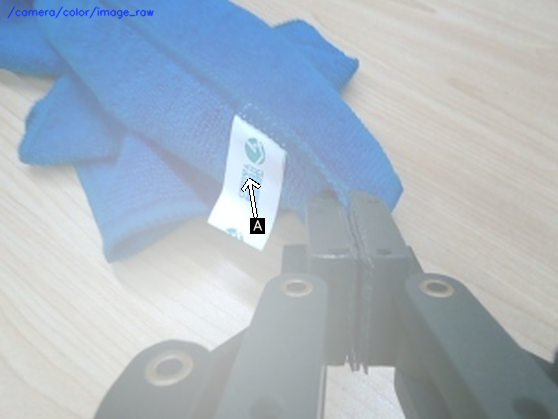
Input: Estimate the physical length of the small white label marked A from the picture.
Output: 3.0 centimetres
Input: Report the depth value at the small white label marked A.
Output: 11.1 centimetres
